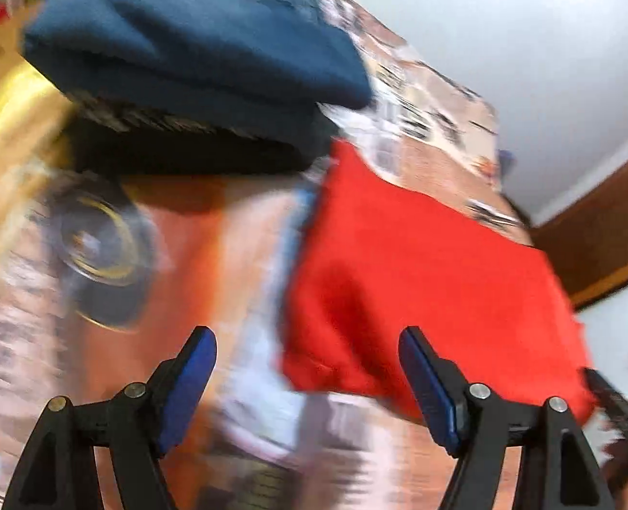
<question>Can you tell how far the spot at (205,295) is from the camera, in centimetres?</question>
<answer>20.1 centimetres</answer>
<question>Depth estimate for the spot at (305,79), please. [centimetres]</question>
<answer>15.7 centimetres</answer>
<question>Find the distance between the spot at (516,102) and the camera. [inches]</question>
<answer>47.0 inches</answer>
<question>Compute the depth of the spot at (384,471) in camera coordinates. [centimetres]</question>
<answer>13.7 centimetres</answer>
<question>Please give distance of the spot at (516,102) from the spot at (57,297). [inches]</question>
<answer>74.7 inches</answer>
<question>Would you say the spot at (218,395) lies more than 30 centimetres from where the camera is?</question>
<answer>No</answer>
